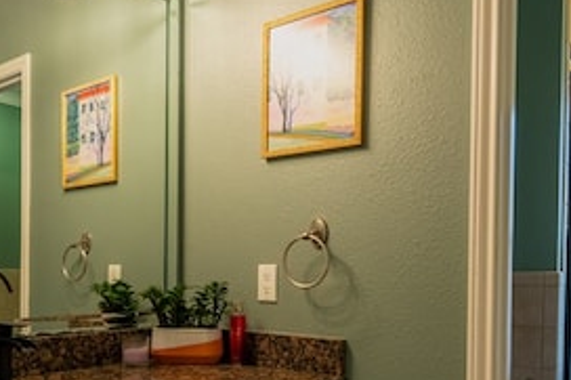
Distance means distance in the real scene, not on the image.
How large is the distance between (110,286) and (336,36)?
3.35ft

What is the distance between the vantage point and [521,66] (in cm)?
259

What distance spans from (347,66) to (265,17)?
1.23 feet

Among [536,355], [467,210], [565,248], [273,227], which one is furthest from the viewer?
[565,248]

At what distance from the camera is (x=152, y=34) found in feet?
6.92

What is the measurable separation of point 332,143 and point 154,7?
88 centimetres

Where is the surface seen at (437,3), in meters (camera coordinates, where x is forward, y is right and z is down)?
(1.64, 0.37, -0.46)

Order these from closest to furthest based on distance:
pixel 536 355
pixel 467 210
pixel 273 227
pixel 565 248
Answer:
pixel 467 210 < pixel 273 227 < pixel 536 355 < pixel 565 248

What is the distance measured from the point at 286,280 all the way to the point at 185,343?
37cm

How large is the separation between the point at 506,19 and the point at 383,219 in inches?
21.6

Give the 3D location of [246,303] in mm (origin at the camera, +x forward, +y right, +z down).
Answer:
(1853, -132, 374)

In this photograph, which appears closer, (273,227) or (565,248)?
(273,227)

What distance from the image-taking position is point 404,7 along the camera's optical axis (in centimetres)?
169

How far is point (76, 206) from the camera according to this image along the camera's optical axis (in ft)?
6.01

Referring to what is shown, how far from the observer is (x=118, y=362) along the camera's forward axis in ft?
5.59

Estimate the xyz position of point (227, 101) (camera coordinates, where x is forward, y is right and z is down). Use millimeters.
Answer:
(2000, -205, -281)

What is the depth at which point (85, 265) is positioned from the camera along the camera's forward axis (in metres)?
1.80

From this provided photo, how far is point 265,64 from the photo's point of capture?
1.90 meters

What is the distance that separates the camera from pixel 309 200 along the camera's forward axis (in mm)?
1763

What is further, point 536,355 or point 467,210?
point 536,355

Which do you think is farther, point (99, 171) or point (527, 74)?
point (527, 74)

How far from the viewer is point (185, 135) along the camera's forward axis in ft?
6.89

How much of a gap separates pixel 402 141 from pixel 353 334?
1.77 ft
